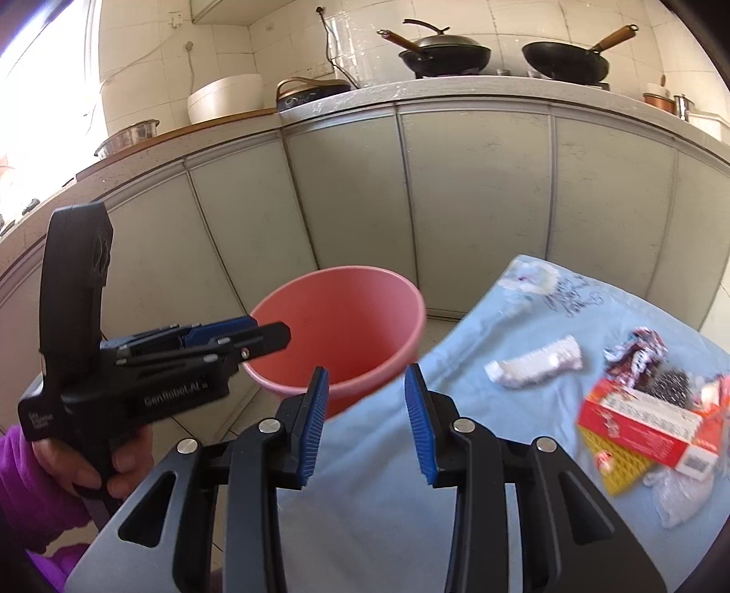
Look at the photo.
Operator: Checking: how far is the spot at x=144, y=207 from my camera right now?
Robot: 17 in
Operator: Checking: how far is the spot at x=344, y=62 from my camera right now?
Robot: 38 in
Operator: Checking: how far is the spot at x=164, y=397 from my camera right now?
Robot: 3 in
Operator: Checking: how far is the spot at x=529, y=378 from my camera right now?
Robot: 8 in
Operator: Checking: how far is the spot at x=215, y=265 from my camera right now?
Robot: 25 in
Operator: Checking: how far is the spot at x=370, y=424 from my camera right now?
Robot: 8 in
